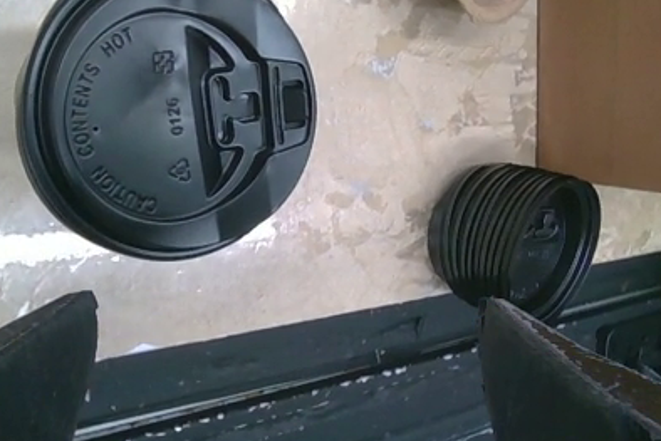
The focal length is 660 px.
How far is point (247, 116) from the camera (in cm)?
19.7
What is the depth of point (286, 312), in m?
0.356
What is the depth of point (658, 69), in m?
0.370
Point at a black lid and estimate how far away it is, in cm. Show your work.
Position in the image: (166, 103)
Opposite edges: (38, 42), (300, 173)
Apparent size = sqrt((300 - 38)^2 + (173 - 42)^2) = 293 px
Real size ≈ 8.2 cm
Depth = focal length * real size / apparent size = 660 * 8.2 / 293 = 18.5 cm
